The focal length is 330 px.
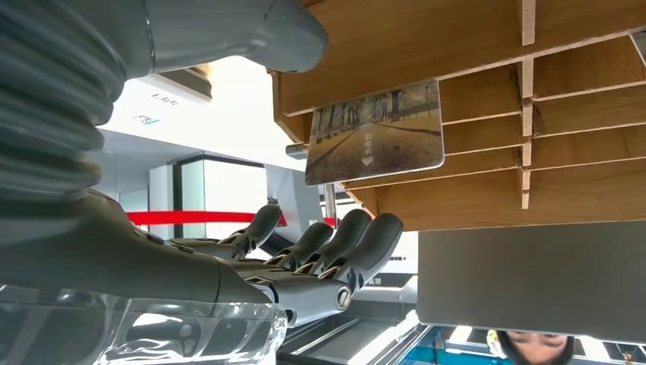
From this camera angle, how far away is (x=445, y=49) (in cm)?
12.0

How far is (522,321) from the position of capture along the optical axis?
268 mm

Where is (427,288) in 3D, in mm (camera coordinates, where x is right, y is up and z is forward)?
(102, -98, 315)

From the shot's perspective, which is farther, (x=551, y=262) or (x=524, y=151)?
(x=551, y=262)

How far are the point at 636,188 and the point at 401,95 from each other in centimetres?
16.7

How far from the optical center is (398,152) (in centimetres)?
11.7

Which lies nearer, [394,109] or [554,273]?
[394,109]

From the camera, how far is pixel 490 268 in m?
0.293

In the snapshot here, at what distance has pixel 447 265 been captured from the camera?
0.313 m

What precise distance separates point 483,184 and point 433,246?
120 millimetres

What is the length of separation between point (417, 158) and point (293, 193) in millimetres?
1462

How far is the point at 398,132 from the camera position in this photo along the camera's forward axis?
0.120 meters

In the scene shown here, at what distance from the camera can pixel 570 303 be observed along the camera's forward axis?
0.843 feet

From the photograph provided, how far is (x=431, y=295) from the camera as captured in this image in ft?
1.020

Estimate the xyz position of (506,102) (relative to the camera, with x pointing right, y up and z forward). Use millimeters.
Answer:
(77, 35, 136)

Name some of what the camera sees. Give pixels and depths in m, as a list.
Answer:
- room key card (375,131): 0.125 m

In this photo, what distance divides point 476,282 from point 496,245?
38 mm

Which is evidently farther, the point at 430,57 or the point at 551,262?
the point at 551,262
